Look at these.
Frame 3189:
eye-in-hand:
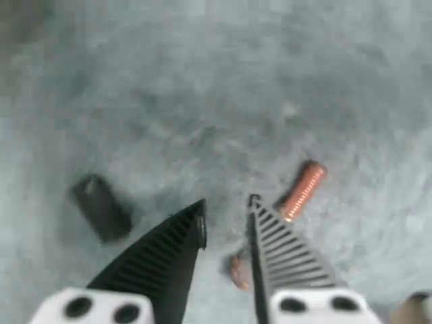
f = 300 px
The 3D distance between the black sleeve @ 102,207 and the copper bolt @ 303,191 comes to 9.5 cm.
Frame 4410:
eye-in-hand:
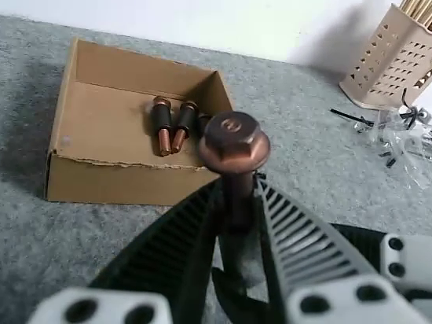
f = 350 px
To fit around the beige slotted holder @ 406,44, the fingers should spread 12.6 cm.
